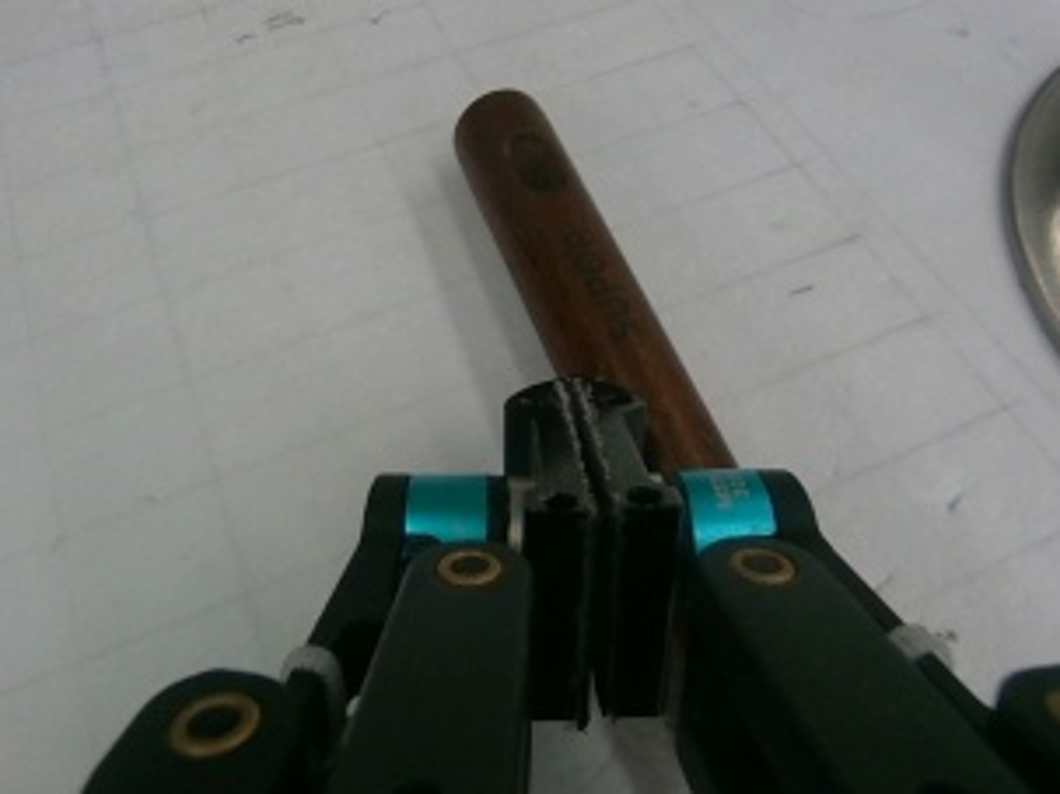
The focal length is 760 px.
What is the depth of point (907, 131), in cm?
14.9
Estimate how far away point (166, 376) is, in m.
0.126
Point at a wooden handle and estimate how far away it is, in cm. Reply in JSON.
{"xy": [599, 330], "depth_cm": 10.8}
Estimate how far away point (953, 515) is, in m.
0.110
